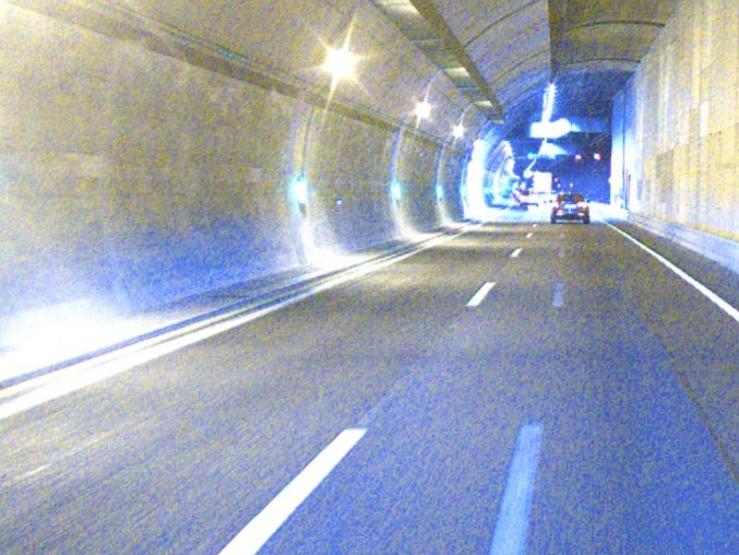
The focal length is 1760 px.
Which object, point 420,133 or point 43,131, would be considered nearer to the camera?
point 43,131

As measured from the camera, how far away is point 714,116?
161ft

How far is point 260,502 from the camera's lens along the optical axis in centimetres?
889

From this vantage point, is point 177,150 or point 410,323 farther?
point 177,150

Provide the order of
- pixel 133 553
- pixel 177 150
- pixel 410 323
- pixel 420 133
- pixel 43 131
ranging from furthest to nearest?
1. pixel 420 133
2. pixel 177 150
3. pixel 410 323
4. pixel 43 131
5. pixel 133 553

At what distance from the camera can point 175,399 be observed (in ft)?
43.3

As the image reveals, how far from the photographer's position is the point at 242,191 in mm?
29094

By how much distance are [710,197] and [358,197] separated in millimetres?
11531

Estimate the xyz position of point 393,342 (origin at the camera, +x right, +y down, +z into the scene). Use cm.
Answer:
(25, 62, 1790)

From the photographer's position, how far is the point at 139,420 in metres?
12.0

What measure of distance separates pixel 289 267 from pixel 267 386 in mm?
17905

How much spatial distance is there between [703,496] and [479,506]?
3.71 feet

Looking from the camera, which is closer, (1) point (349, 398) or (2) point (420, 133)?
(1) point (349, 398)

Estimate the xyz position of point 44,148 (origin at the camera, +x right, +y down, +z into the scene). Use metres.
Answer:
(-3.26, -1.26, 18.52)

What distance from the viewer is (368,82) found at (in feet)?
136

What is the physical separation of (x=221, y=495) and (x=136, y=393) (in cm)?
449

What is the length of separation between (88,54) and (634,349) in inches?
271

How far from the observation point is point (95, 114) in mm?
20231

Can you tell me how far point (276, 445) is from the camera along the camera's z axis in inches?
422

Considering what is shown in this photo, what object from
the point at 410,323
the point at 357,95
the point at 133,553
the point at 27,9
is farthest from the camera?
the point at 357,95

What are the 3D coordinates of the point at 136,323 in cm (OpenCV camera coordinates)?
(-242, 46, 1929)

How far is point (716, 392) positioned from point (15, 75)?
7792 millimetres

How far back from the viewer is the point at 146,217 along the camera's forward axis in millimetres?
22686
